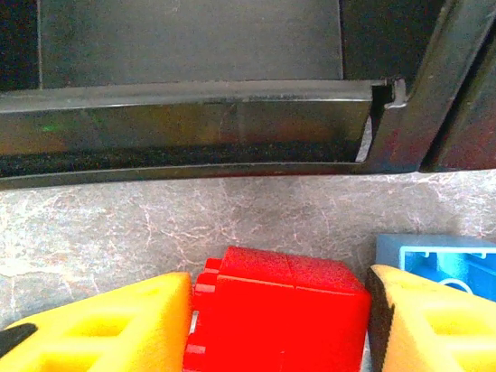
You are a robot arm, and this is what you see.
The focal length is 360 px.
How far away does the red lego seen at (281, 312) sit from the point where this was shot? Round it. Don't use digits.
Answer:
eight centimetres
